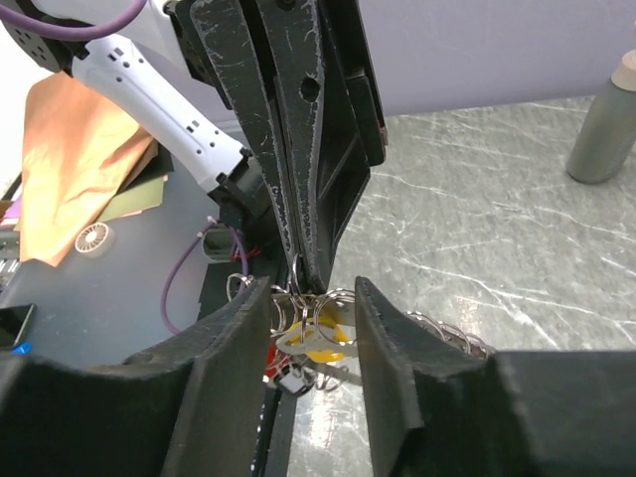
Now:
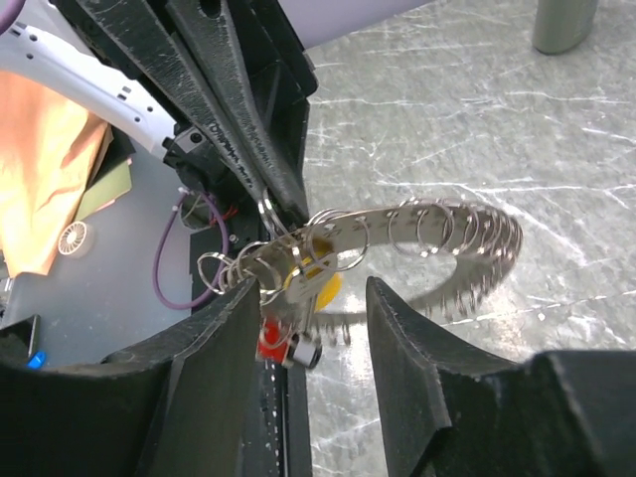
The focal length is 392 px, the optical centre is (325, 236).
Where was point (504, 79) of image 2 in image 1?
[535, 193]
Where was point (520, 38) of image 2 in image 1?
[555, 160]
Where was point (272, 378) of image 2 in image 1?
[259, 428]
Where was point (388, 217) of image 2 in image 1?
moved
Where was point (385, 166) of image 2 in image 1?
[410, 246]
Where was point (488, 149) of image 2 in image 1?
[510, 255]
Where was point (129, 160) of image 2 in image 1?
[165, 177]
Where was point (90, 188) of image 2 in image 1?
[121, 194]
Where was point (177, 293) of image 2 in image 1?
[181, 319]
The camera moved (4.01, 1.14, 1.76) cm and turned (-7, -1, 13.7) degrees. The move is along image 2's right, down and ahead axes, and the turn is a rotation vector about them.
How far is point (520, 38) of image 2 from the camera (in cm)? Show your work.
In image 1: (555, 160)
Lens distortion: small
With the camera's turn undone = (555, 160) rotated by (7, 1, -13.7) degrees = (542, 51)
Shift in x = 542 - 520 = 22 px
Pixels from centre = 542 - 325 = 217 px
Depth = (focal length * move right - pixels from centre * move ahead) / shift = (392 * 4.01 - 217 * 1.76) / 22 = (1571.92 - 381.92) / 22 = 1190 / 22 = 54.1 cm
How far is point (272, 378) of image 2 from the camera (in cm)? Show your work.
In image 1: (259, 428)
Lens distortion: small
With the camera's turn undone = (259, 428) rotated by (7, 1, -13.7) degrees = (308, 380)
Shift in x = 308 - 272 = 36 px
Pixels from centre = 308 - 325 = -17 px
Depth = (focal length * move right - pixels from centre * move ahead) / shift = (392 * 4.01 - (-17) * 1.76) / 36 = (1571.92 - (-29.92)) / 36 = 1601.84 / 36 = 44.5 cm
